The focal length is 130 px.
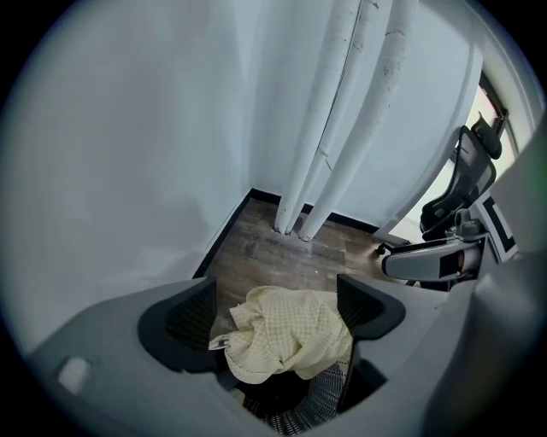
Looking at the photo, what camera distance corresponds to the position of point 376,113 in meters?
0.26

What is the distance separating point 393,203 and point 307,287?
0.77 meters

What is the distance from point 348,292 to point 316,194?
72.6 cm

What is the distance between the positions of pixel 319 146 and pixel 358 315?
18.44 inches

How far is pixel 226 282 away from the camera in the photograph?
1.681ft

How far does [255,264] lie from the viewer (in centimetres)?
59.4

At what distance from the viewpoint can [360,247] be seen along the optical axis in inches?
29.77

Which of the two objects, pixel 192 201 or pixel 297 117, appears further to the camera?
pixel 297 117

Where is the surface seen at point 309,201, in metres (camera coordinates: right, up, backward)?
(0.228, 0.093, -0.801)

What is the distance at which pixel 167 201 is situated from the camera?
254mm

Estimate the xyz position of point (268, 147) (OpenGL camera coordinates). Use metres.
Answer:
(-0.030, 0.368, -0.640)

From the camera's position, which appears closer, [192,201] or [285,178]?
[192,201]

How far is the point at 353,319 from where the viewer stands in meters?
0.08

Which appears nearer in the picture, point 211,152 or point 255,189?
point 211,152

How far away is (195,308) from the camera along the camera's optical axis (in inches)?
2.75

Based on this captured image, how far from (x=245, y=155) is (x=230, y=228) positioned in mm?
404

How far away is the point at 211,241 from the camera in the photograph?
0.53 meters
